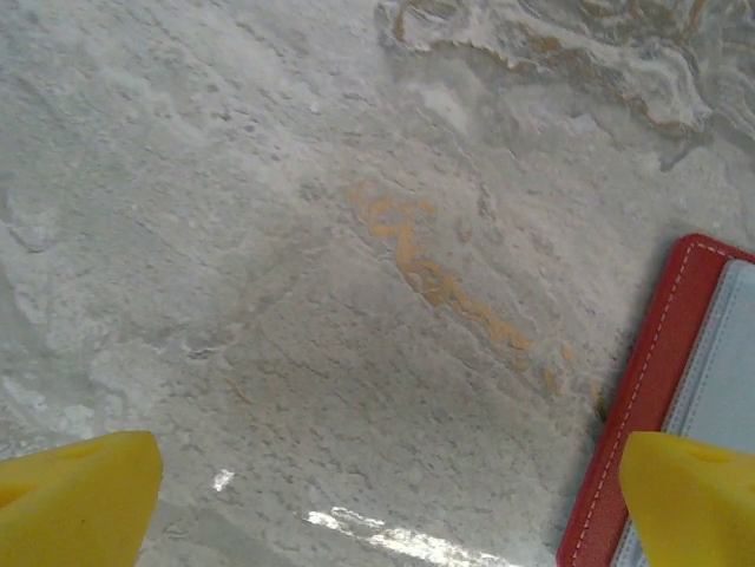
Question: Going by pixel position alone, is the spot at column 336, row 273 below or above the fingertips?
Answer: above

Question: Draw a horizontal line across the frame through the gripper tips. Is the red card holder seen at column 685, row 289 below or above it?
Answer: above

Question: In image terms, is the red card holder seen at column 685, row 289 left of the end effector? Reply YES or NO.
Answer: NO

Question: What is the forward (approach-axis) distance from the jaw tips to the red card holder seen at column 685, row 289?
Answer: 5.0cm

